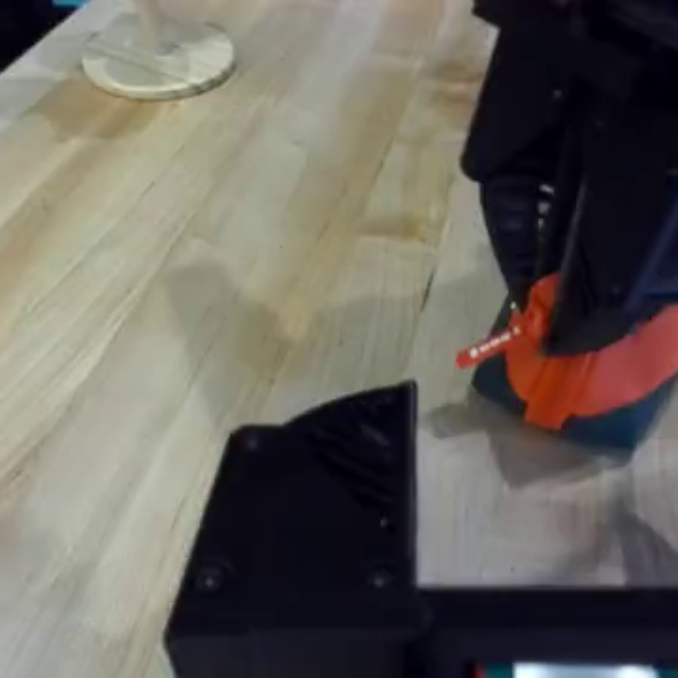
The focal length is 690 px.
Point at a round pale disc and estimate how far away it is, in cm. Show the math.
Position in the image: (134, 72)
Opposite edges: (86, 50), (229, 70)
Span in the image = sqrt((229 - 86)^2 + (70 - 50)^2) = 144 px
True span: about 10.0 cm
Depth = focal length * true span / span in the image = 690 * 10.0 / 144 = 47.9 cm
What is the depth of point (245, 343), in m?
0.325
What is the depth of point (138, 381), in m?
0.306
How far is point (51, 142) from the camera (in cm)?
41.4
